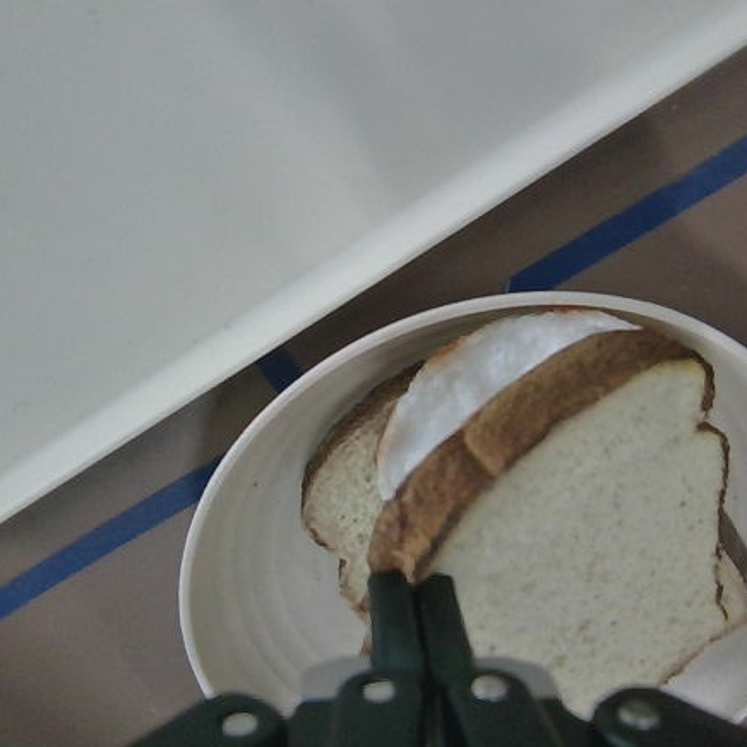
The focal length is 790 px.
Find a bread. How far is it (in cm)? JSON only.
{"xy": [566, 507], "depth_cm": 17.7}
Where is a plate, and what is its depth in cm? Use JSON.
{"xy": [266, 614], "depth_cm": 25.8}
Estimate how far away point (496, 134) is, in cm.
20.8
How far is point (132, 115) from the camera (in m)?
0.201
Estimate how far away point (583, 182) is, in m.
0.218
